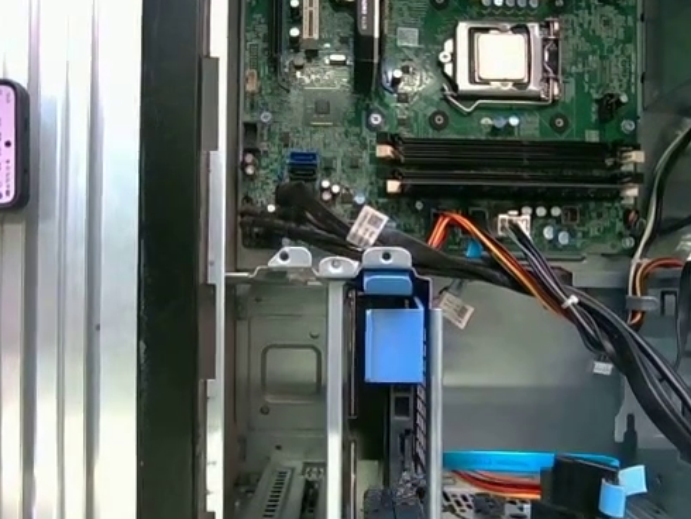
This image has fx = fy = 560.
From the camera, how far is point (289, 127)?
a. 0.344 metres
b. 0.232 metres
a
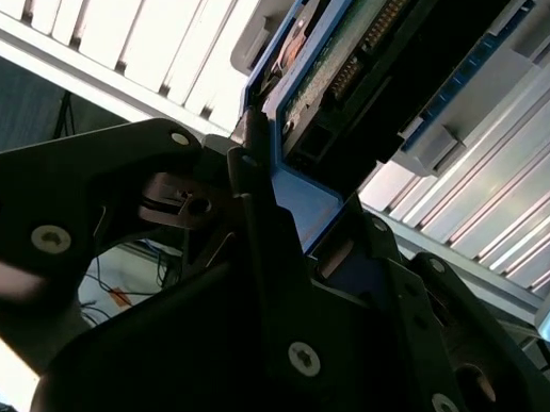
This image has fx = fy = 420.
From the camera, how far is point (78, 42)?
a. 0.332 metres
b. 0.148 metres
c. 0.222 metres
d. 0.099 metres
a
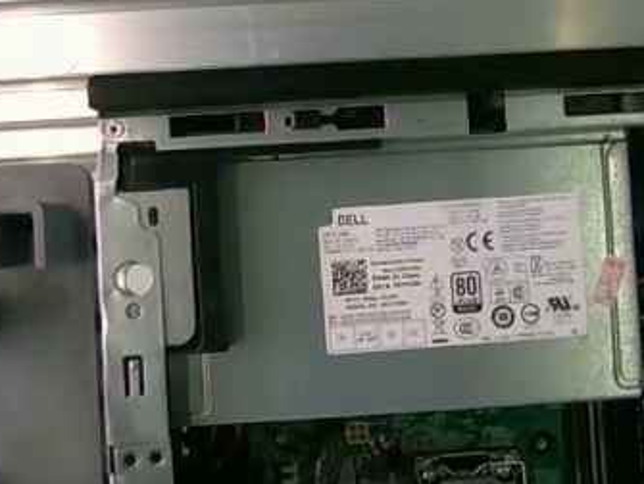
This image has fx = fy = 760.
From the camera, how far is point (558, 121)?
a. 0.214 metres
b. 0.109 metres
a
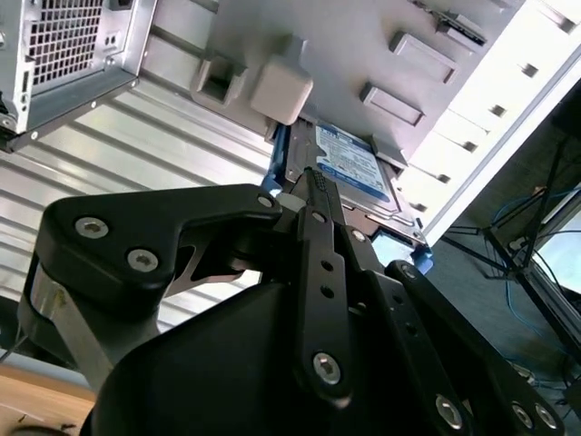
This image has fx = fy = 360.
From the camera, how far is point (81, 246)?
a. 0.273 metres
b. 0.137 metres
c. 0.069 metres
c
